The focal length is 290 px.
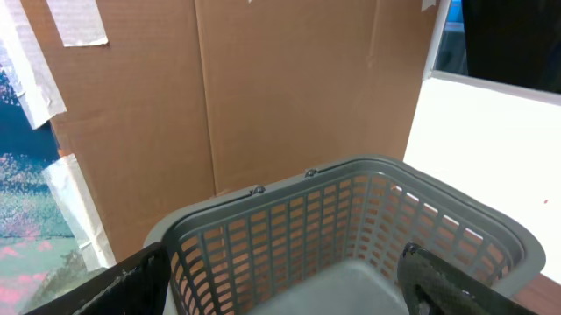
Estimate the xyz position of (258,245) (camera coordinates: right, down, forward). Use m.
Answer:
(-0.038, 0.136, 0.442)

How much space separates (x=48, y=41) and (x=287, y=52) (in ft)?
1.092

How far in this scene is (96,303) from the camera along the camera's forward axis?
0.205 feet

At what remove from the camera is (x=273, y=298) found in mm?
504

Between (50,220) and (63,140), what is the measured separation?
0.443 feet

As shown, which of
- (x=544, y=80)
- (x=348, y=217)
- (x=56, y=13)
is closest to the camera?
(x=56, y=13)

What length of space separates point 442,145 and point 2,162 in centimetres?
89.7

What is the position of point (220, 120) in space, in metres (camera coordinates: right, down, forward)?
(-0.106, -0.064, 0.485)

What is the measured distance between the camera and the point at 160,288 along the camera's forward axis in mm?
93

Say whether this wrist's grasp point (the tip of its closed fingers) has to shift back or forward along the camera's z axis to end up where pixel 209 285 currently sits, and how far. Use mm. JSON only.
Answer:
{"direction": "forward", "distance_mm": 320}

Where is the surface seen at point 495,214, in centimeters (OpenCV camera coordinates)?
(29.0, 7.8, 38.4)

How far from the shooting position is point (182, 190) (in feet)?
1.648

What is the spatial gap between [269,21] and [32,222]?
0.469m

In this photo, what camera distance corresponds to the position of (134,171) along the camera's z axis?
0.442m

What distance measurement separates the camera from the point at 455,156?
0.748 meters

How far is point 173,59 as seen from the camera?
406mm

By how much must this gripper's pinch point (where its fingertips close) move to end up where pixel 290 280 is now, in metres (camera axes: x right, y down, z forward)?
(0.015, 0.188, 0.418)

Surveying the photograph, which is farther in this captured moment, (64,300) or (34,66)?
(34,66)

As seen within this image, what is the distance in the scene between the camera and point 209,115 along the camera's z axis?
1.547 feet

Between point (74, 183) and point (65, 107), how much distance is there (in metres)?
0.113

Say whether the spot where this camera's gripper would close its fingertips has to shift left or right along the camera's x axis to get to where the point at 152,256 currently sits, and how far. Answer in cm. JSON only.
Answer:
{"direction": "left", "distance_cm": 3.9}

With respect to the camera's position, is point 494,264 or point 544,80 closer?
point 494,264

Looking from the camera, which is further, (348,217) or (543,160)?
(543,160)

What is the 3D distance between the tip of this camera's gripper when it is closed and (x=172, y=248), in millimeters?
294

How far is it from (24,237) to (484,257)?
26.44 inches

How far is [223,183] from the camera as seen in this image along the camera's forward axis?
543mm

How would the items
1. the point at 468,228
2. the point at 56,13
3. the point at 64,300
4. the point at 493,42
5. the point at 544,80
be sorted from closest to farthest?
the point at 64,300, the point at 56,13, the point at 468,228, the point at 544,80, the point at 493,42
